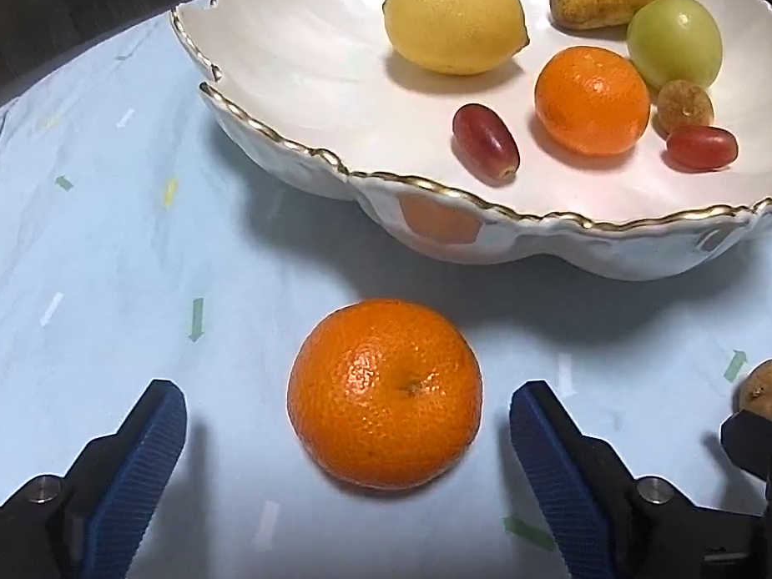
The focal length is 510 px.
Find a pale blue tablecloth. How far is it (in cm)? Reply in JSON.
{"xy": [86, 268], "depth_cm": 18.1}
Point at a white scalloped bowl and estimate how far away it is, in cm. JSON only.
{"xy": [287, 17], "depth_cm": 22.4}
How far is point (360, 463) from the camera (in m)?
0.107
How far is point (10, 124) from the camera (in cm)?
25.6
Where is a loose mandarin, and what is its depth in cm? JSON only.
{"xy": [383, 393], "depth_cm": 10.8}
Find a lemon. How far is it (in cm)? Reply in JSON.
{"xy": [453, 15], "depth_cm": 18.7}
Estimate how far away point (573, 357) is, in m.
0.144
